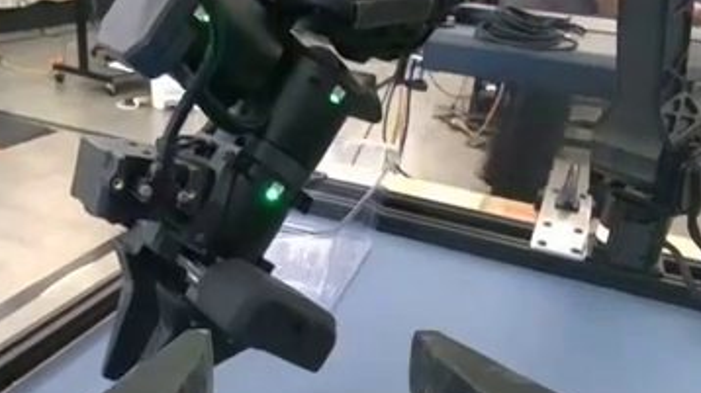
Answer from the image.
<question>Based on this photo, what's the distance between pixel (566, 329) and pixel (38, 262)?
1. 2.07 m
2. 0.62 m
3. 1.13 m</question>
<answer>1. 2.07 m</answer>
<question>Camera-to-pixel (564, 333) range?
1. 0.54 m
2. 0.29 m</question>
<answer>1. 0.54 m</answer>
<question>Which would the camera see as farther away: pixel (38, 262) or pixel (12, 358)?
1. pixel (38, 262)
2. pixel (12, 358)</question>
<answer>1. pixel (38, 262)</answer>
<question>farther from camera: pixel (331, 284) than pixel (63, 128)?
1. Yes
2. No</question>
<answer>2. No</answer>
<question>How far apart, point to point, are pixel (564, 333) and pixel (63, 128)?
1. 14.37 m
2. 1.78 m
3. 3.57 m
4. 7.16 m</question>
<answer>3. 3.57 m</answer>
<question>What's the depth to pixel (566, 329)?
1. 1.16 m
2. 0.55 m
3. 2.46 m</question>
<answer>2. 0.55 m</answer>
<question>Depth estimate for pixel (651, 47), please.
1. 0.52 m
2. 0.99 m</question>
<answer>1. 0.52 m</answer>
